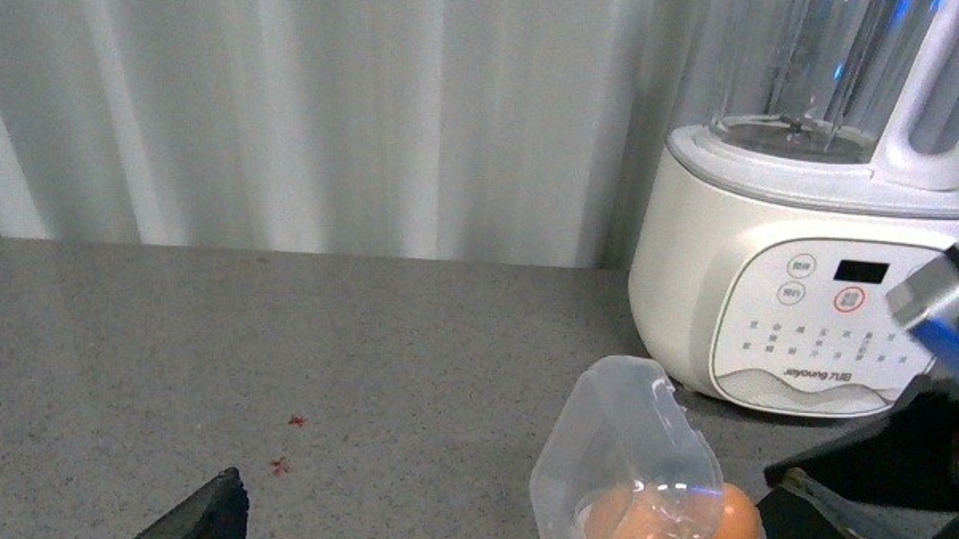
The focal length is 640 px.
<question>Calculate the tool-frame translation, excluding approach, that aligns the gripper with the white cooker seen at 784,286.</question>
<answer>20.6 centimetres to the right / 9.2 centimetres down</answer>
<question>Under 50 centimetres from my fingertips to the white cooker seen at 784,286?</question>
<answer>Yes</answer>
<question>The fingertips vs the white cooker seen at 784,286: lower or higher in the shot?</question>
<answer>Lower</answer>
